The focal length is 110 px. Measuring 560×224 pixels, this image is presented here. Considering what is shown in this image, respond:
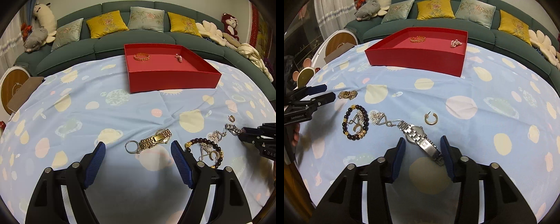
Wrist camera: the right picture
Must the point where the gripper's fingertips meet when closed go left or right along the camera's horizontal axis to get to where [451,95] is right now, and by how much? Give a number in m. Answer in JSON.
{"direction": "right", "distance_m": 0.045}

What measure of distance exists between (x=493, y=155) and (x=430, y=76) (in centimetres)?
16.9

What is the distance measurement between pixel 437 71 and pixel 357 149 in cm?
19.3

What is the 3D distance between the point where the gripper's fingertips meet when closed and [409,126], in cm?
2.6

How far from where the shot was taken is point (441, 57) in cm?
16.7

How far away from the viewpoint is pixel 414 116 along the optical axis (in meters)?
0.145

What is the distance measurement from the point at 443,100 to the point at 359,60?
32.5cm

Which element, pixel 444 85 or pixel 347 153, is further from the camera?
pixel 444 85

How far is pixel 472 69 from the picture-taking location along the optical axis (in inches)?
7.87

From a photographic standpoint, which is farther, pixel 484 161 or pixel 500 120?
pixel 500 120

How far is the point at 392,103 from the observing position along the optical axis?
0.162m

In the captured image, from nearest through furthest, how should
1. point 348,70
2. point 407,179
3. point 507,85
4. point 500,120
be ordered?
point 407,179
point 500,120
point 507,85
point 348,70

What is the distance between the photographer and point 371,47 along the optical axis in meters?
0.225

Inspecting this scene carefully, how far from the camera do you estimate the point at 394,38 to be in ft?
0.960

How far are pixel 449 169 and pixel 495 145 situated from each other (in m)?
0.082

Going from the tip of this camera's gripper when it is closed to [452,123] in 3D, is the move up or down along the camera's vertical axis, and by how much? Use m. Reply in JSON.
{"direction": "up", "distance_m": 0.021}

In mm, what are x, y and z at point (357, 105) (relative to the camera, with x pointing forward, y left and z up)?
(167, 116, 11)

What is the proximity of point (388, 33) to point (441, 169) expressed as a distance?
3.749 feet

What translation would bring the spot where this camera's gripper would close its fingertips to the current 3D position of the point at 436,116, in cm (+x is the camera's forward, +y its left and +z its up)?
(1.2, -1.8, 3.1)

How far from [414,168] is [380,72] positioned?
21.1 cm

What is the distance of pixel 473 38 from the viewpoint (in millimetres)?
591

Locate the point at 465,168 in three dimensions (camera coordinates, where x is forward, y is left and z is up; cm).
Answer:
(6.4, -3.1, -4.1)

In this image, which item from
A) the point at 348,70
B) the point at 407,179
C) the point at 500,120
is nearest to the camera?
the point at 407,179

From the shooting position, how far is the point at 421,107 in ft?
0.501

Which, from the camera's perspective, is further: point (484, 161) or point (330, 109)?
point (330, 109)

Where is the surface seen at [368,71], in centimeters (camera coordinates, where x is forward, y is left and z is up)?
(23.5, 13.8, 10.4)

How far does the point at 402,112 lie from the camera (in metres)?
0.152
